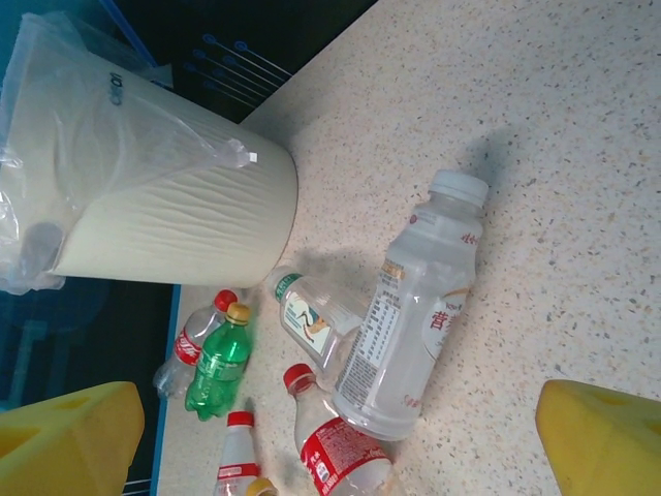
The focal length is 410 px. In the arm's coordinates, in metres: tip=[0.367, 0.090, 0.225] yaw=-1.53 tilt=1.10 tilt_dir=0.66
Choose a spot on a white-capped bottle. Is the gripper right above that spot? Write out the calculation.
White-capped bottle: at (426, 281)
Spot straight below the gripper: (627, 397)
Offset right in the image: about -0.085 m
Offset up in the image: about 0.076 m
Image right, in the arm's axes = (cos(yaw), sin(yaw)) = (cos(-1.53), sin(-1.53)) = (0.041, -0.999)
Image up, in the arm's axes = (-sin(yaw), cos(yaw)) = (0.999, 0.041)
Move = offset right * image right + offset up * image up = -0.085 * (0.041, -0.999) + 0.076 * (0.999, 0.041) = (0.072, 0.088) m
New position = tip + move = (0.367, 0.090) + (0.072, 0.088) = (0.439, 0.178) m
Distance to move = sqrt(0.072^2 + 0.088^2) = 0.114 m
Lined up (within 0.02 m)? 0.114 >= 0.02, so no
